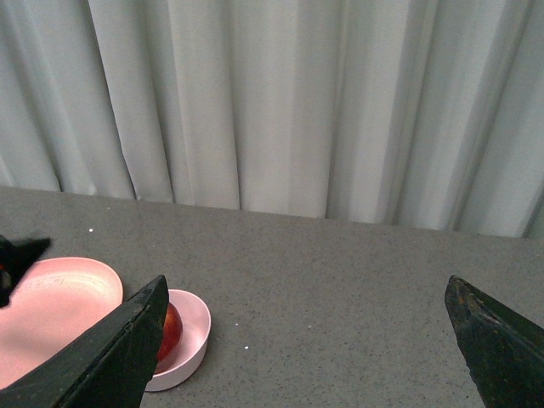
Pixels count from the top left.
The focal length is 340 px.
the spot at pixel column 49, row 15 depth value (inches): 21.0
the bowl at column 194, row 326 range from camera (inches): 17.0
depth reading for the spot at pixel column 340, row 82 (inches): 22.5
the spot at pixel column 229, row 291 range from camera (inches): 19.8
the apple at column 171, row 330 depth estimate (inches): 14.4
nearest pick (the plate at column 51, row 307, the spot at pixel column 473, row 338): spot at pixel column 473, row 338
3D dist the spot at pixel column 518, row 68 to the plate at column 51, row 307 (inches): 31.6
